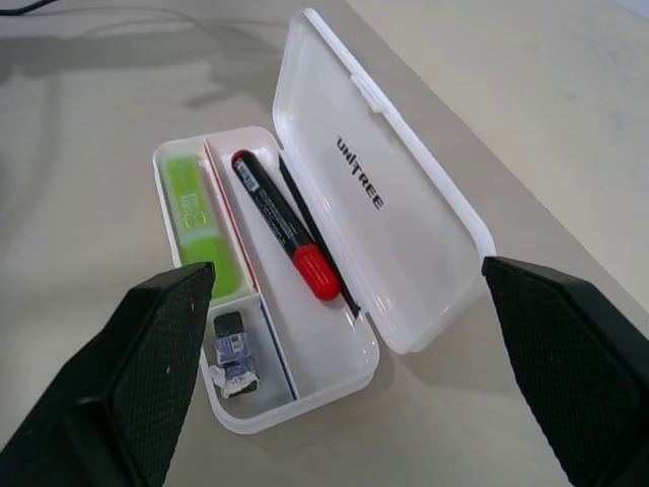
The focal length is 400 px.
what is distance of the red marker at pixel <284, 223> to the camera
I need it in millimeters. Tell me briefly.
248 mm or so.

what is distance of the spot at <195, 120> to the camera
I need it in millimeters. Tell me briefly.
329 mm or so.

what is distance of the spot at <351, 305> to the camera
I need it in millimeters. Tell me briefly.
230 mm or so.

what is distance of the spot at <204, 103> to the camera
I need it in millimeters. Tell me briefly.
340 mm or so.

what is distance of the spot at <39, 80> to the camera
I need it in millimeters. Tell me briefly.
333 mm or so.

